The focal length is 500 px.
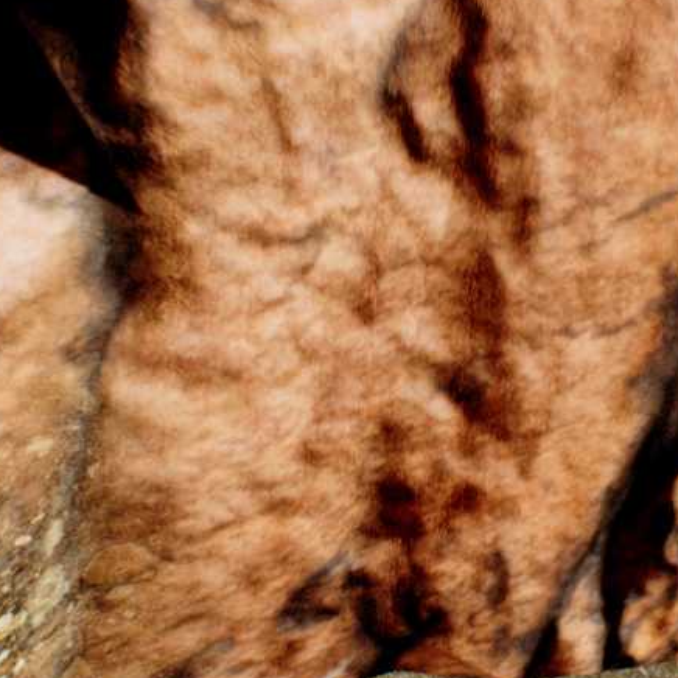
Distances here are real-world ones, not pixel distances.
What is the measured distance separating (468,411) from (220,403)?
1686 mm

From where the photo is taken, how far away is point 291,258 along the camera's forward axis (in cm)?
257

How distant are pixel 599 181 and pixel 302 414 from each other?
2373mm

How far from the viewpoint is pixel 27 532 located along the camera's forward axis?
2391 mm

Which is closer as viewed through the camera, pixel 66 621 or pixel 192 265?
pixel 192 265

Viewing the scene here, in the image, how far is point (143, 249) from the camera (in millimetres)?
2271

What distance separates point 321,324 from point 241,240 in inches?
26.2

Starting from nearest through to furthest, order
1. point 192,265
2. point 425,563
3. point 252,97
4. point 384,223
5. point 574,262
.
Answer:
1. point 252,97
2. point 192,265
3. point 384,223
4. point 574,262
5. point 425,563

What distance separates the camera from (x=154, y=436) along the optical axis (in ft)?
9.10

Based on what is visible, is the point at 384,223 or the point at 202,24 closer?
the point at 202,24

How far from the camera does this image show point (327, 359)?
9.65ft

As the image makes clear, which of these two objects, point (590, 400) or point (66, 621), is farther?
point (590, 400)

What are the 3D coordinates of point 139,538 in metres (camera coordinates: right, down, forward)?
(-1.07, 1.07, 3.06)

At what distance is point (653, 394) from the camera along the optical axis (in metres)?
3.83

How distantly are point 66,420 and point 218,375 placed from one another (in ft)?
2.21

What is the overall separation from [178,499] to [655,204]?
353cm

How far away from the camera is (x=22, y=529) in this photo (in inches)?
92.9

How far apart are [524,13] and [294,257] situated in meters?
1.84

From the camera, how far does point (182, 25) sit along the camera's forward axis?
196 centimetres

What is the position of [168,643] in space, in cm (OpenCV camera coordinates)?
(-103, 186, 354)

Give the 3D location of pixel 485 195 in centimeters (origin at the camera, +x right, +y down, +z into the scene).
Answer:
(89, -87, 283)

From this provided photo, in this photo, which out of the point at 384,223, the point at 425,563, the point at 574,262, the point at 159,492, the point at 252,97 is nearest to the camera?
the point at 252,97

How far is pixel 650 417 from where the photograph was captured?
3927 mm
